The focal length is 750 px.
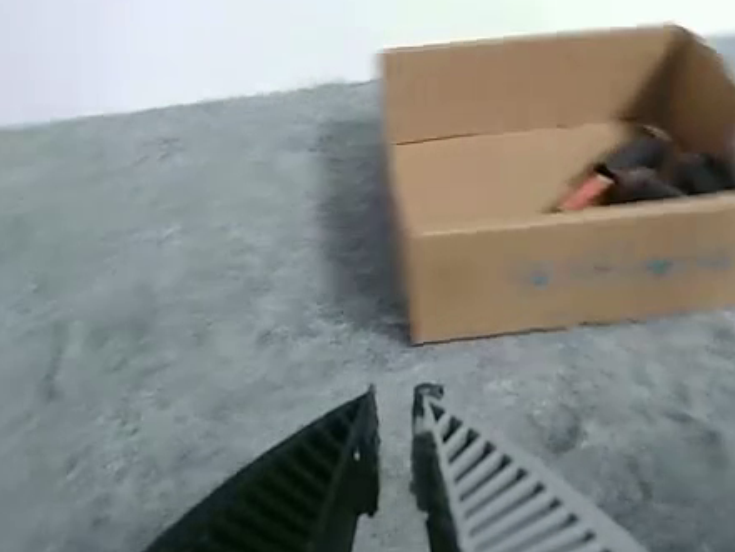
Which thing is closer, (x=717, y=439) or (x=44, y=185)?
(x=717, y=439)

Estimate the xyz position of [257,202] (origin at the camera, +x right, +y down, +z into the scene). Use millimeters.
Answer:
(-52, -35, 364)

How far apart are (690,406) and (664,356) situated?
0.024 metres

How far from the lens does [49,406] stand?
0.276m

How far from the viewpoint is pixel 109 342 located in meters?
0.298

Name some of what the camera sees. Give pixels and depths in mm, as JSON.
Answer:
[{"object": "box", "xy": [607, 270], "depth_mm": 260}]

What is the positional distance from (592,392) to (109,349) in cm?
18.1

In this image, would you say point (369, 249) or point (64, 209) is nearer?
point (369, 249)

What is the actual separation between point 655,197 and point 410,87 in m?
0.128

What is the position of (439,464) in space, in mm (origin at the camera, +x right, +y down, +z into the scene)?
(10, 26, 104)

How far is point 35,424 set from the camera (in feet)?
0.889

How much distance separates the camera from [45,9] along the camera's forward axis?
0.422m

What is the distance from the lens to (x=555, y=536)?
0.286ft

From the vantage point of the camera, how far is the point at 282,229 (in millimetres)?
345

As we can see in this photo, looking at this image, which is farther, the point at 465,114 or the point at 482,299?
the point at 465,114

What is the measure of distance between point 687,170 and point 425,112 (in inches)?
5.07

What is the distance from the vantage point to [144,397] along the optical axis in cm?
27.5

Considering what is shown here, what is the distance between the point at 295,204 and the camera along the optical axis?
1.180 feet
